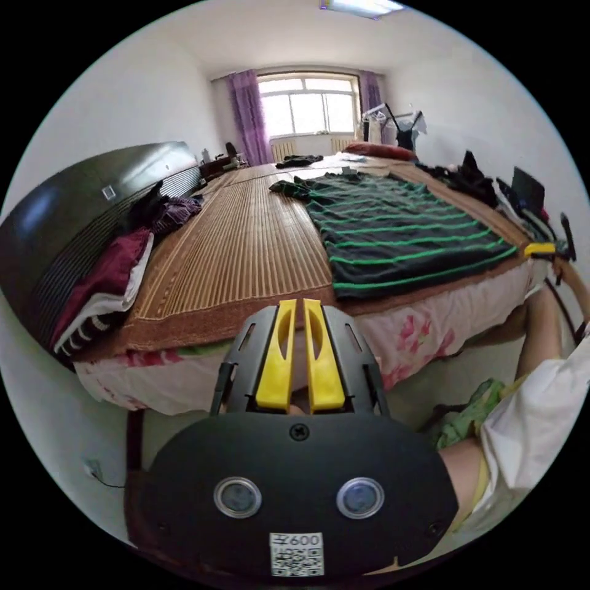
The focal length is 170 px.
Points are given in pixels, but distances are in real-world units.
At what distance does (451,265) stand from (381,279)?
205 mm

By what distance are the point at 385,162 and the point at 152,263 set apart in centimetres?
199.2

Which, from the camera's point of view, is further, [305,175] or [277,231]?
[305,175]

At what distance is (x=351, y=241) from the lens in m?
0.421

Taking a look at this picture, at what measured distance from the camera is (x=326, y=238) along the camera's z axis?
0.436 meters

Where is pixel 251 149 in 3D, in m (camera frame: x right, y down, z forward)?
(-1.295, -4.142, 3.593)

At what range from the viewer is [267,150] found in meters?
3.701

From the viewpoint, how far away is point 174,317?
30.9 centimetres

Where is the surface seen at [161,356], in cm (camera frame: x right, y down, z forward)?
(-27.3, 10.9, 27.5)

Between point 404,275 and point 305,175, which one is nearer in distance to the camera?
point 404,275

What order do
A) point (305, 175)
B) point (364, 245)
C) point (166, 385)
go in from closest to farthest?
point (166, 385), point (364, 245), point (305, 175)

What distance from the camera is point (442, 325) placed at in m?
0.297

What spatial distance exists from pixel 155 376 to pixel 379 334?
0.468 metres

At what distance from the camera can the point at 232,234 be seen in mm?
523

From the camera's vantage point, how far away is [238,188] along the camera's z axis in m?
1.008

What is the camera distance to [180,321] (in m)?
0.300

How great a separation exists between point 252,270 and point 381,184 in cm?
91.2

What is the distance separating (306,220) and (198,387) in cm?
53.9

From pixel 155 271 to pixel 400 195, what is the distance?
1034 mm

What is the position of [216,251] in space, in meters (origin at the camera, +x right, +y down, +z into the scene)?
(-0.241, -0.148, 0.467)

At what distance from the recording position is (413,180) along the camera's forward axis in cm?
84.3

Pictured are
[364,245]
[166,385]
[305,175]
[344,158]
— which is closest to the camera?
[166,385]

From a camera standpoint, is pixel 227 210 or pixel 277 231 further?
pixel 227 210
